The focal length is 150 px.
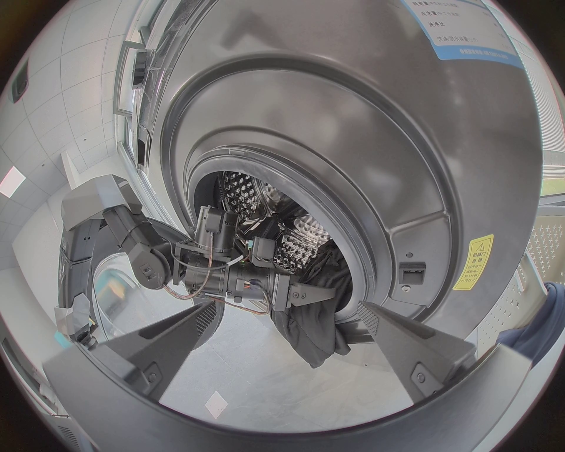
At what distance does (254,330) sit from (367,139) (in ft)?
2.564

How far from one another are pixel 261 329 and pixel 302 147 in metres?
0.739

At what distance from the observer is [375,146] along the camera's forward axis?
0.068m

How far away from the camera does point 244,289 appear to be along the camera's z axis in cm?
17.3

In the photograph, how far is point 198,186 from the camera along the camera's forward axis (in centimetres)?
19.5

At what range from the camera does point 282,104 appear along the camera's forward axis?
0.080 metres

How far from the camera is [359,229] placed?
10.6 cm

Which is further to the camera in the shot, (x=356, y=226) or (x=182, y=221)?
(x=182, y=221)

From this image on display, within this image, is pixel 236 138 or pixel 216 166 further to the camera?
pixel 216 166

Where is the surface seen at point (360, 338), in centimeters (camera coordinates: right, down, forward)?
(13.1, 19.3, 20.7)

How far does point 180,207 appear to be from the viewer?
289mm

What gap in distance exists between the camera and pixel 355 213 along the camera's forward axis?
0.335 ft

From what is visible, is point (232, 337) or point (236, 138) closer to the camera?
point (236, 138)

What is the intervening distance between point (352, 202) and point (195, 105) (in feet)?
0.536

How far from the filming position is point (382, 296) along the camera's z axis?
131 millimetres

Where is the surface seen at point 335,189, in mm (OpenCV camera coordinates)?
(36, -25, 100)

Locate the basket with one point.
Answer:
[530,276]

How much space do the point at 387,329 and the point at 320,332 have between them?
0.608 ft
